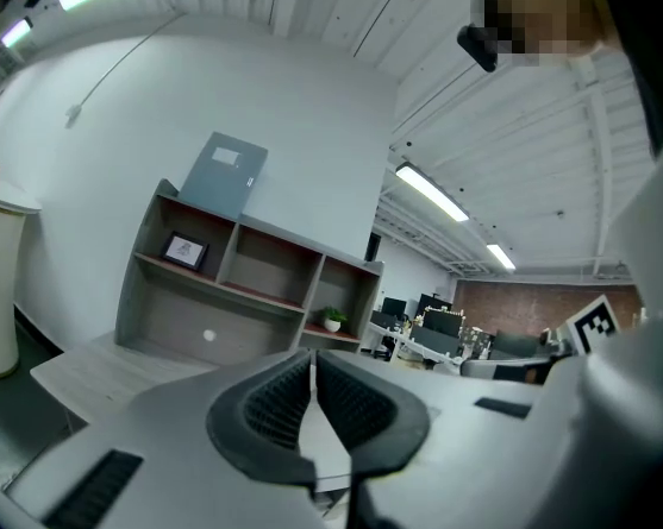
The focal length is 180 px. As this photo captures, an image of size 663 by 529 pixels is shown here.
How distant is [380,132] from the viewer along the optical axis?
97.2 centimetres

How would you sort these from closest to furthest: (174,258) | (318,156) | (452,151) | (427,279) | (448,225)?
(174,258) → (318,156) → (452,151) → (448,225) → (427,279)

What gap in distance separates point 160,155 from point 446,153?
2.638m

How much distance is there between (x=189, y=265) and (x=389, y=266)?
390.7 centimetres

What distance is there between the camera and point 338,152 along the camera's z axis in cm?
85.1

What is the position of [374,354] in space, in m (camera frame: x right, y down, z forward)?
(1.042, 2.142, 4.002)

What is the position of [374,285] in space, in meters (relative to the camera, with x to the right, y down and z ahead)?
(0.178, 0.089, 0.737)

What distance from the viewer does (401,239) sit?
3990mm

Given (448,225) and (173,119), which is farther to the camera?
(448,225)

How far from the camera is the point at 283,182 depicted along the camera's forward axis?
740 mm

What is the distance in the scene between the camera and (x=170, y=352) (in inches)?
20.85

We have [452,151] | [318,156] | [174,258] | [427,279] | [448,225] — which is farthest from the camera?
[427,279]

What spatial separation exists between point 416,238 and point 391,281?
1164 mm

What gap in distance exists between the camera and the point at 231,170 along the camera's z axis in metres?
0.563

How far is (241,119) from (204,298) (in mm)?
855

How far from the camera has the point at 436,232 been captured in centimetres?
354.9

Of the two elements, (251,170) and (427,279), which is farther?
(427,279)

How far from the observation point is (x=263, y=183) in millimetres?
705

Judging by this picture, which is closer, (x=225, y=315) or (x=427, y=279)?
(x=225, y=315)

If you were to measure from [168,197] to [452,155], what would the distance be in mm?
2610

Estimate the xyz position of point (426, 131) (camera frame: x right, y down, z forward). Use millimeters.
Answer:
(1075, -1445, 1603)

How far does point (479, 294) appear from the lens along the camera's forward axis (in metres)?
4.138

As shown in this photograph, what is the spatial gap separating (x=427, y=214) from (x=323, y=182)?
2.962m
